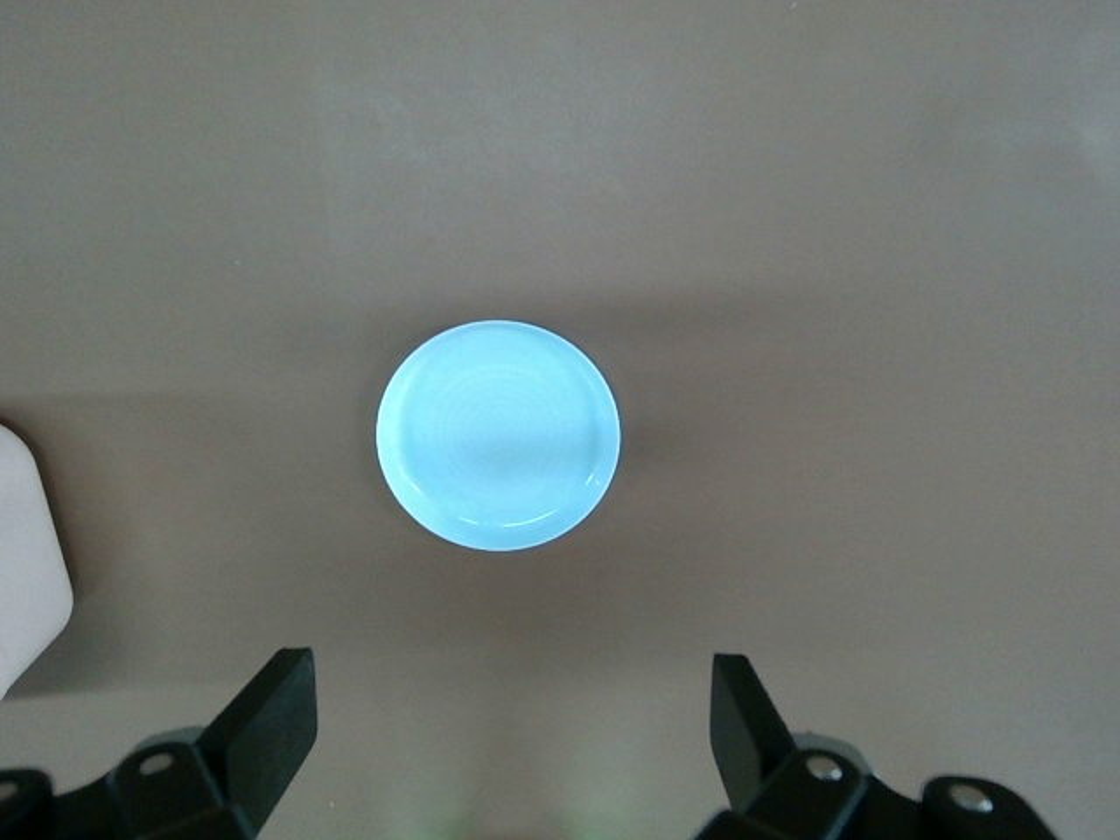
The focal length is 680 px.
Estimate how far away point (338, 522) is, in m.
0.545
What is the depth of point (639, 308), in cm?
50.7
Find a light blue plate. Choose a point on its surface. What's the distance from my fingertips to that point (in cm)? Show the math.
Where the fingertips would meet: pixel (519, 669), depth ≈ 16.4 cm
Light blue plate: pixel (499, 434), depth ≈ 52.6 cm
Ahead = object depth − fingertip depth = 52.6 − 16.4 = 36.2 cm
Right of the fingertips ≈ -3.9 cm
Down from the fingertips ≈ -5.0 cm
Distance = √(ahead² + right² + down²) = √(36.2² + (-3.9)² + (-5.0)²) = 36.8 cm
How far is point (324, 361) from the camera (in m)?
0.506
